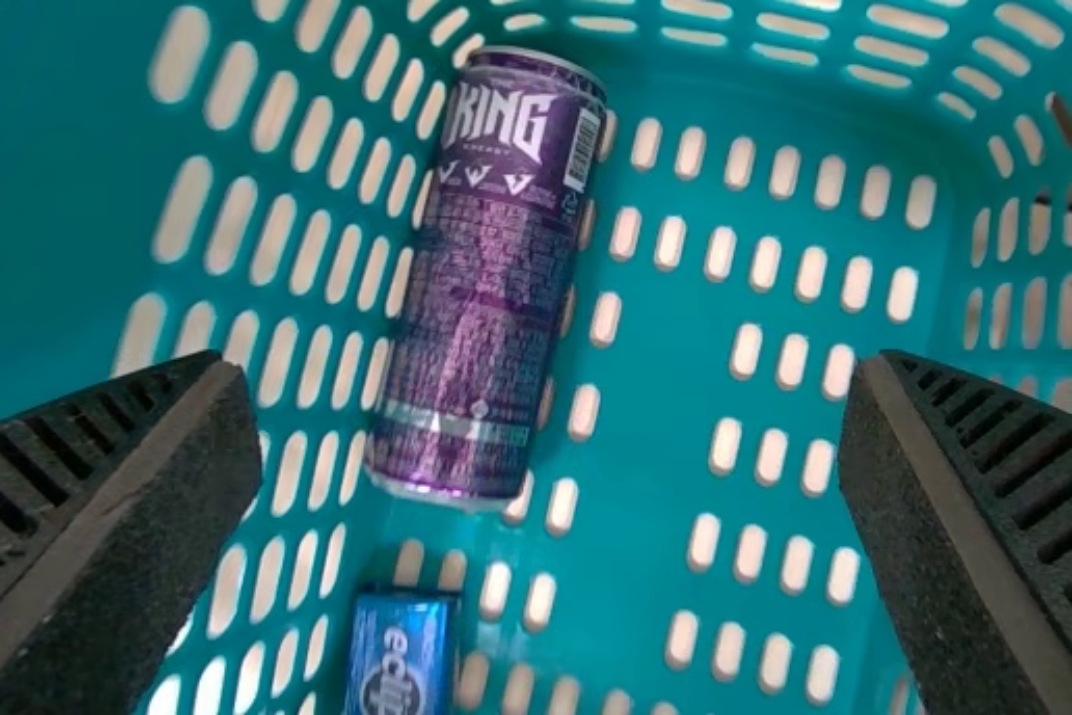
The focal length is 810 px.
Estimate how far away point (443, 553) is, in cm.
31.5
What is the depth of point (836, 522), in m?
0.31
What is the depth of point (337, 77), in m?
0.23
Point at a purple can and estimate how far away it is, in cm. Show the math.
Position in the image: (483, 277)
Edge pixels: (437, 501), (542, 52)
Size in pixels = √((542 - 437)² + (501 - 52)²) = 461 px
Physical size ≈ 15.3 cm
Distance = focal length · physical size / size in pixels = 810 · 15.3 / 461 = 26.9 cm
